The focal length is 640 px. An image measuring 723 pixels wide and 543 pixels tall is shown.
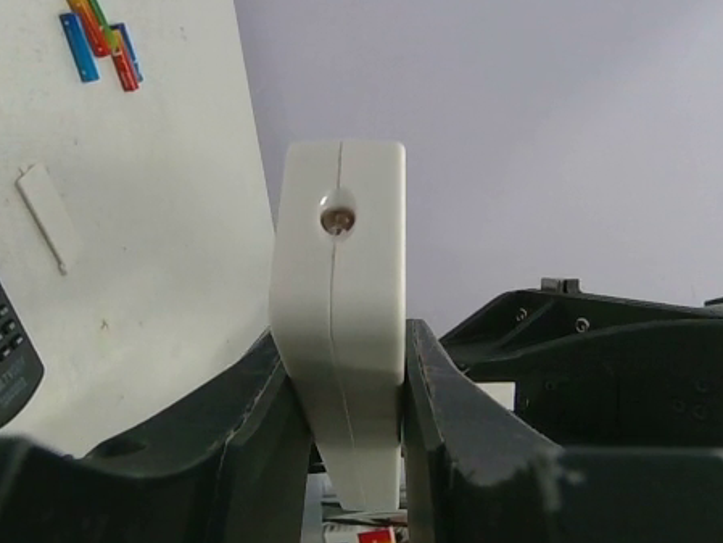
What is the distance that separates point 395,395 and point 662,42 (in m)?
0.78

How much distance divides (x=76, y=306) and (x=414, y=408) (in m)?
0.34

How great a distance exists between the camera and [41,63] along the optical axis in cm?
37.0

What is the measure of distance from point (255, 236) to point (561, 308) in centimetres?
52.2

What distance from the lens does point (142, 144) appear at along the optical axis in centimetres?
48.4

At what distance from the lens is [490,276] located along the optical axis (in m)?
0.83

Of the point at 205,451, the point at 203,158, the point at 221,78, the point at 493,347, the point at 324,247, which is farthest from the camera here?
the point at 221,78

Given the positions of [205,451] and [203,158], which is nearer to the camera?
[205,451]

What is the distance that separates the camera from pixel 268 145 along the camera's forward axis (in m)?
0.82

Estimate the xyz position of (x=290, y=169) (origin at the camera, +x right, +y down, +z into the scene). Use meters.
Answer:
(-0.011, -0.016, 0.098)

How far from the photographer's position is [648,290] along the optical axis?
2.654 feet

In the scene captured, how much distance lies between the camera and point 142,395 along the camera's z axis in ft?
1.46

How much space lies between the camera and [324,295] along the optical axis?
3.52 inches

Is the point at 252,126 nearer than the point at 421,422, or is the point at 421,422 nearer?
the point at 421,422

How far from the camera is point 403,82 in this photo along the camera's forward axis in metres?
0.78

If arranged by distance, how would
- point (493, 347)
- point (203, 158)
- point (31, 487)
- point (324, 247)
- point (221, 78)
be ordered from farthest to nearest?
point (221, 78) > point (203, 158) > point (493, 347) > point (324, 247) > point (31, 487)

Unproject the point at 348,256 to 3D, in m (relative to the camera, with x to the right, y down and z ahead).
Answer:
(-0.002, -0.002, 0.091)

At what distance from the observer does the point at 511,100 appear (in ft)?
2.54

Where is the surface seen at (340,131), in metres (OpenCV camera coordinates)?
(-0.026, -0.179, 0.805)

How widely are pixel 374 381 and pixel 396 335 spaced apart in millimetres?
15

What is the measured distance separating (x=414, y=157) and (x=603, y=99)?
0.792 feet

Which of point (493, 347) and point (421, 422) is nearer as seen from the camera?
point (421, 422)
